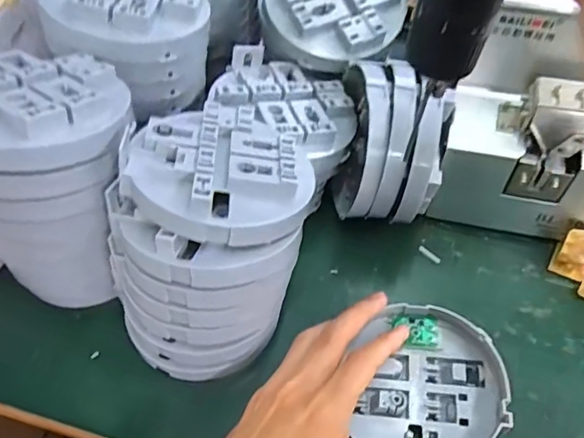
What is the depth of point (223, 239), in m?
0.263
